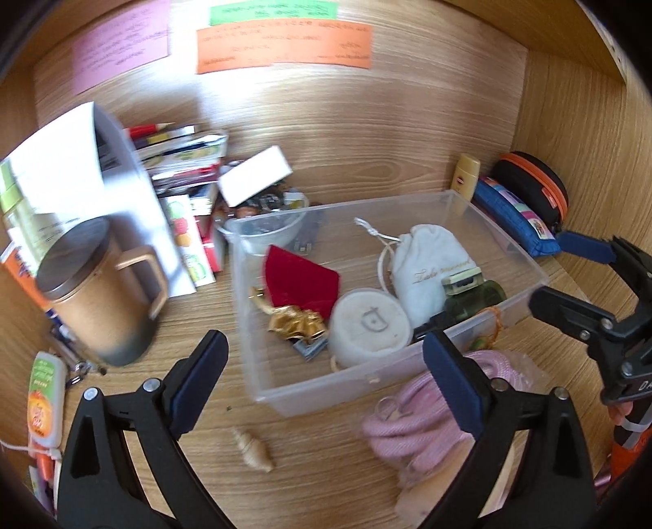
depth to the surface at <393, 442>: 11.4 centimeters
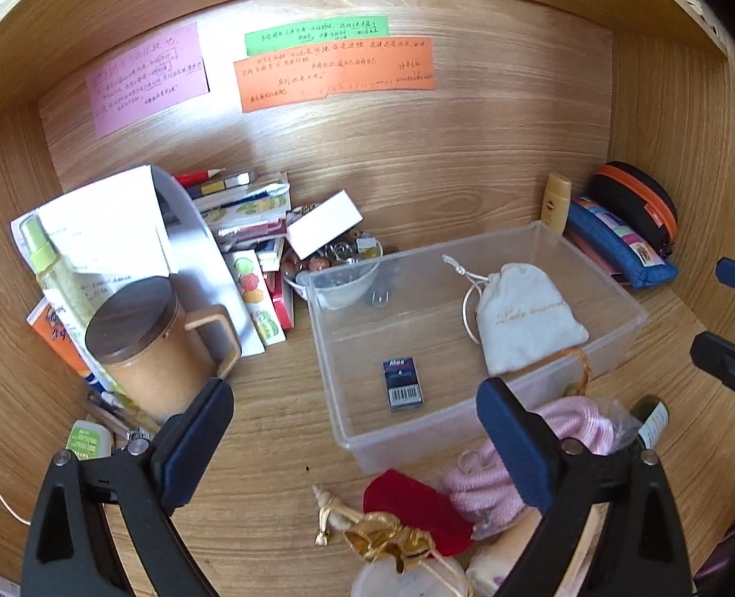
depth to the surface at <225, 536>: 16.0 centimeters
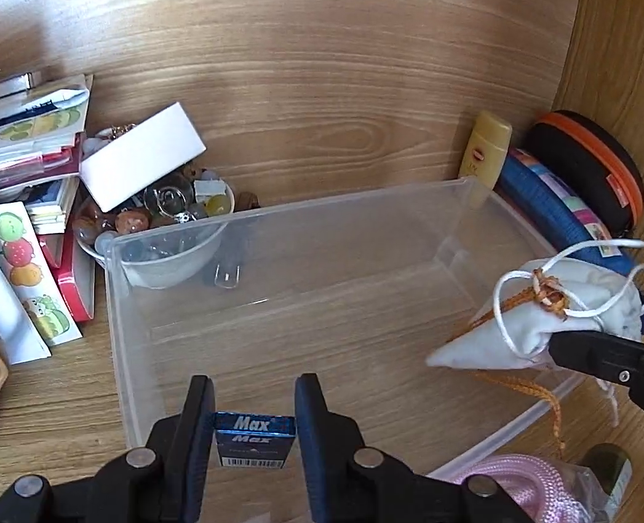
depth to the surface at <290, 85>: 27.3 centimeters
